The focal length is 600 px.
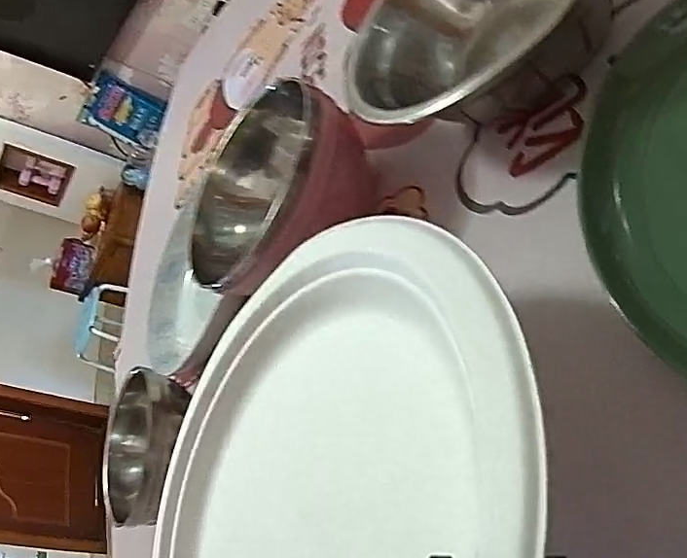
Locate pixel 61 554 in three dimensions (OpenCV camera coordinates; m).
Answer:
(-1.698, 1.401, 2.870)

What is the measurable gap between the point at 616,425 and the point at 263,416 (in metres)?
0.132

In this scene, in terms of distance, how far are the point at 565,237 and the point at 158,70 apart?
253.8cm

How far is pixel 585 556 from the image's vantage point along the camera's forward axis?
0.163m

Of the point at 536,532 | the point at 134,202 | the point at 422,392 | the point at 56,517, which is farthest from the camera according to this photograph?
the point at 56,517

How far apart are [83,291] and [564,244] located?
9.117ft

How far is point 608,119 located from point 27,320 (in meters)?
3.997

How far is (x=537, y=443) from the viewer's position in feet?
0.348

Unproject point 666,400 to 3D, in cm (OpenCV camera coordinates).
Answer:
(9.9, 3.5, 16.2)

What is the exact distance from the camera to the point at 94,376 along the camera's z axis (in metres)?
3.681

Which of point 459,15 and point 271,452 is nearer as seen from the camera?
point 271,452

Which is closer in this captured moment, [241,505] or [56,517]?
[241,505]

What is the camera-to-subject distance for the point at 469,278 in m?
0.139

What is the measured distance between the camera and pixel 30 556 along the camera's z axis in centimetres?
274.1

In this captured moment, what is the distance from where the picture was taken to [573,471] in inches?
7.06

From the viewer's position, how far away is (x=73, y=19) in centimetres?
207.7

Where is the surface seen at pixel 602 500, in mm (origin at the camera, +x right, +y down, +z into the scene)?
(82, 69, 166)

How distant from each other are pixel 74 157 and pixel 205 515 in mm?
2742

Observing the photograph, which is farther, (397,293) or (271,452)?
(271,452)

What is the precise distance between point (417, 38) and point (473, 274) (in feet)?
0.705

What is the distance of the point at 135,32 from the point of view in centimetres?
223.5

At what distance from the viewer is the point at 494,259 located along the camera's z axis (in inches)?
9.61

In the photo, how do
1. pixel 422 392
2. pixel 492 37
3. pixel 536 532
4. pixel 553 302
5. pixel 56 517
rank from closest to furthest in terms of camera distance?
1. pixel 536 532
2. pixel 422 392
3. pixel 553 302
4. pixel 492 37
5. pixel 56 517
